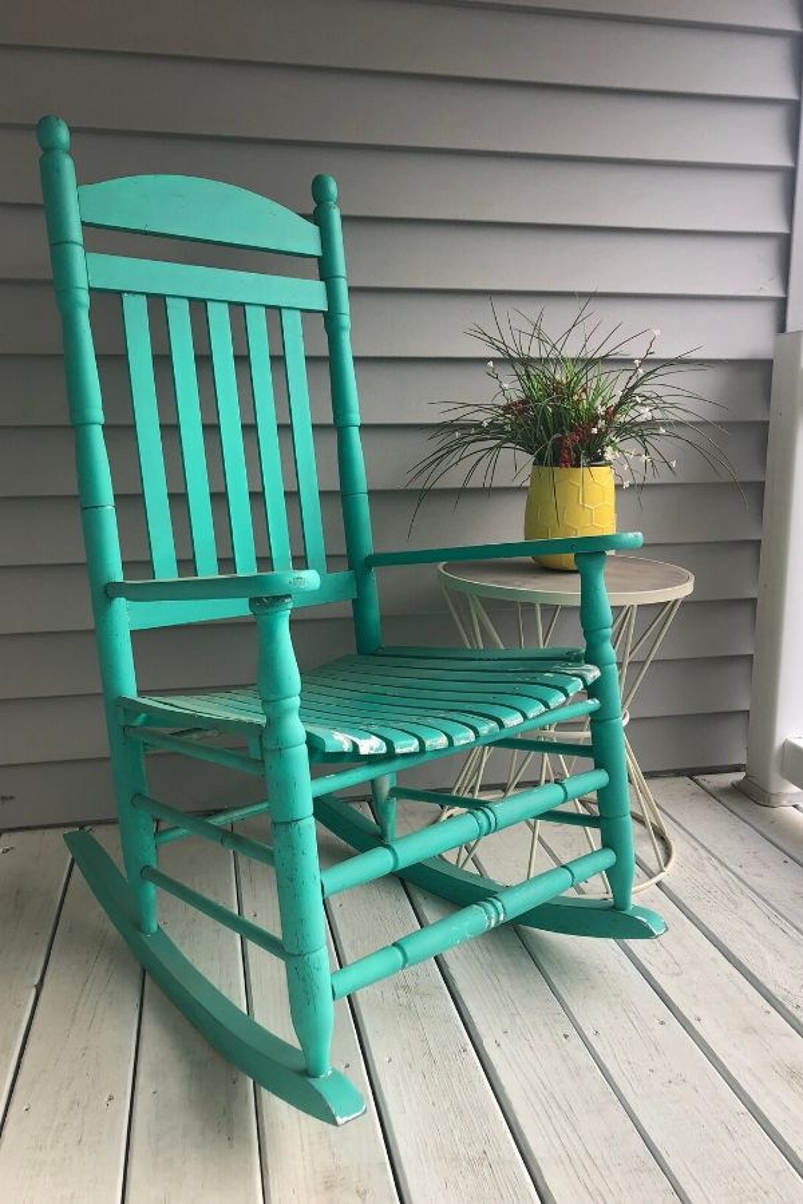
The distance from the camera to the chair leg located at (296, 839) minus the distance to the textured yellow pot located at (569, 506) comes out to -0.54 metres.
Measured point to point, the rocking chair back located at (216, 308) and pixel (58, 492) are 0.40 metres apart.
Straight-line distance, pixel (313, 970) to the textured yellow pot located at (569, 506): 0.83 metres.
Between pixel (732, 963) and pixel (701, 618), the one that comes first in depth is pixel (732, 963).
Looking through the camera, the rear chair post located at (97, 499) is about 1.61 metres away.
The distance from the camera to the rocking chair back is 1.79 metres.
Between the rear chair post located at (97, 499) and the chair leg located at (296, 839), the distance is 0.54 metres.
